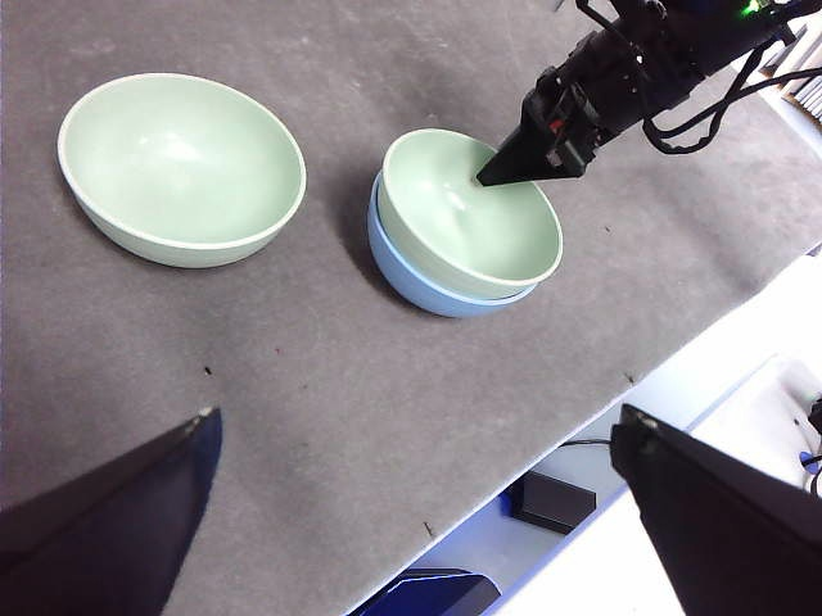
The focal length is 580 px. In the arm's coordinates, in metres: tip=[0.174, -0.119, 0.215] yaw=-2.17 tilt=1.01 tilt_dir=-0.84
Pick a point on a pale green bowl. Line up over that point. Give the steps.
Pale green bowl: at (469, 225)
Where the gripper would land: (274, 587)
Gap right in the image ≈ 0.116 m
Gap up in the image ≈ 0.270 m
Image right, in the arm's axes = (cos(yaw), sin(yaw)) = (cos(-2.17), sin(-2.17)) = (-0.564, -0.826)
Image up, in the arm's axes = (-sin(yaw), cos(yaw)) = (0.826, -0.564)
Move = gap right × image right + gap up × image up = 0.116 × (-0.564, -0.826) + 0.270 × (0.826, -0.564) = (0.158, -0.248) m
Target = tip + move = (0.174, -0.119) + (0.158, -0.248) = (0.332, -0.367) m
Length of the move = √(0.158² + (-0.248)²) = 0.294 m
Lined up before the move (within 0.02 m)? 0.294 ≥ 0.02, so no
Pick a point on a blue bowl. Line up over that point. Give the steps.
Blue bowl: at (430, 289)
Where the gripper would land: (274, 587)
Gap right in the image ≈ 0.069 m
Gap up in the image ≈ 0.171 m
Image right, in the arm's axes = (cos(yaw), sin(yaw)) = (cos(-2.17), sin(-2.17)) = (-0.564, -0.826)
Image up, in the arm's axes = (-sin(yaw), cos(yaw)) = (0.826, -0.564)
Move = gap right × image right + gap up × image up = 0.069 × (-0.564, -0.826) + 0.171 × (0.826, -0.564) = (0.102, -0.153) m
Target = tip + move = (0.174, -0.119) + (0.102, -0.153) = (0.276, -0.272) m
Length of the move = √(0.102² + (-0.153)²) = 0.184 m
Lined up before the move (within 0.02 m)? 0.184 ≥ 0.02, so no
